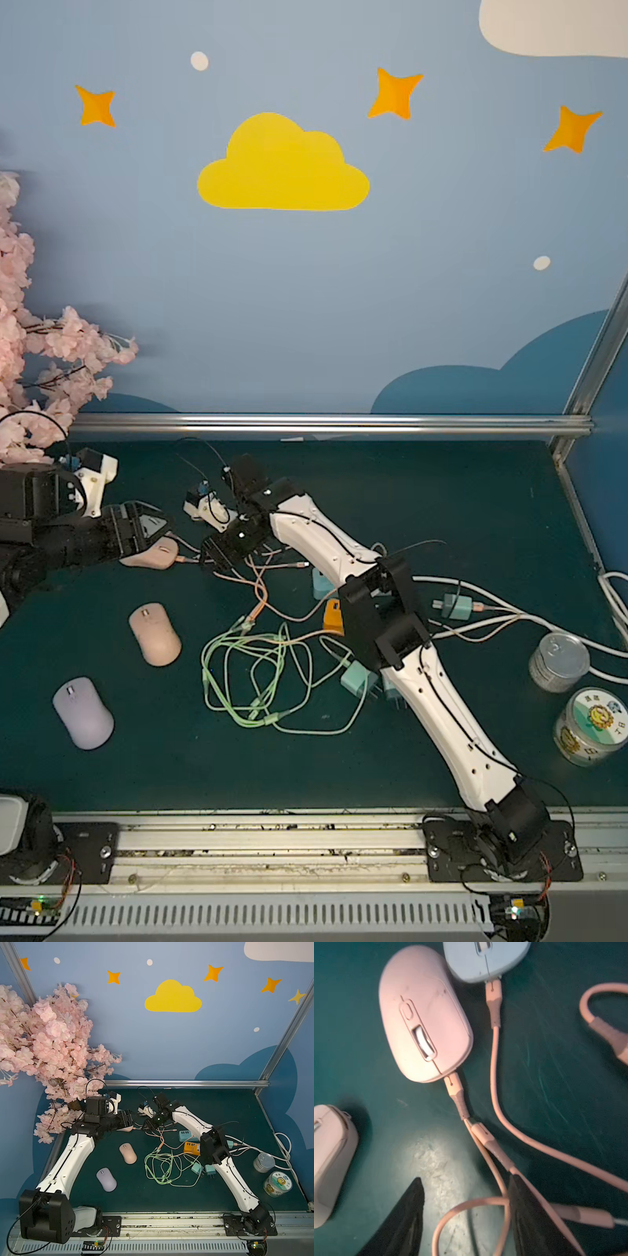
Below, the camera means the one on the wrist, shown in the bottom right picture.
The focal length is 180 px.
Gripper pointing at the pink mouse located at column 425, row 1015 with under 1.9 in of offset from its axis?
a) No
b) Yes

a) No

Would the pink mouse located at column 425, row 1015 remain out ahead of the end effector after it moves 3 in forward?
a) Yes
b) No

b) No

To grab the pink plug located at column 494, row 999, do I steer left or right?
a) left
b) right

b) right

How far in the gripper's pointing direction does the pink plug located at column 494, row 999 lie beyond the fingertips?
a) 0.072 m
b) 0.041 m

a) 0.072 m

